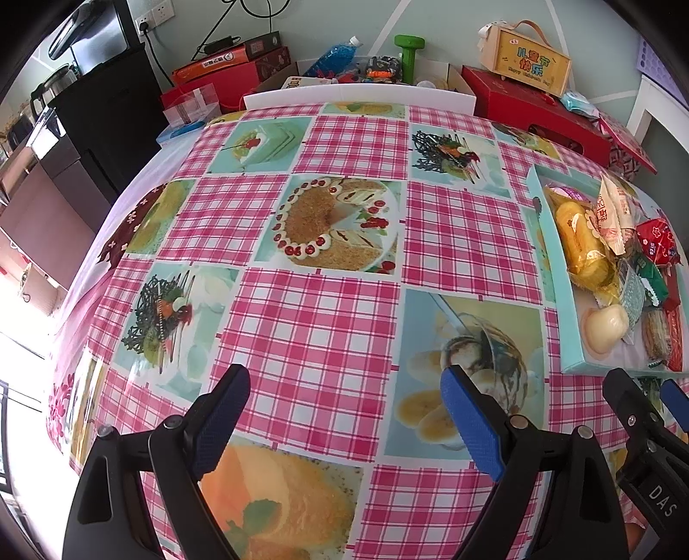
The segment joining the shallow teal tray at pixel <560, 276> and point <422, 511> has a length of 19.8 cm.
The segment joining point <383, 290> and point <185, 319> has a length of 15.7 cm.
The segment joining point <319, 462> and point <368, 133> has a length of 32.8 cm.
